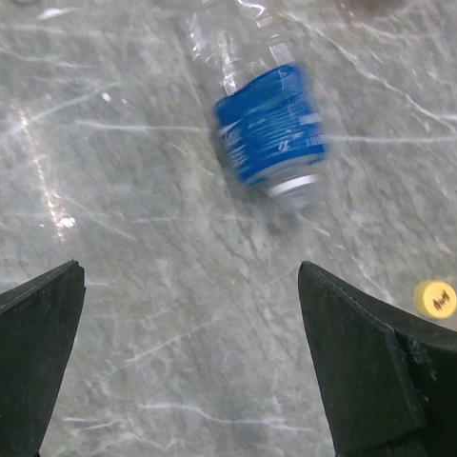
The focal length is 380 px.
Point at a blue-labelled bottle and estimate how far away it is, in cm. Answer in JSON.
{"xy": [275, 126], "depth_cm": 25.0}
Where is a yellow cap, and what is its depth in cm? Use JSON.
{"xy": [436, 300], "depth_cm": 29.4}
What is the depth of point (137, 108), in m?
0.307
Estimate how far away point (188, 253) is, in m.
0.294
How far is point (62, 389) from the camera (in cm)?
27.4
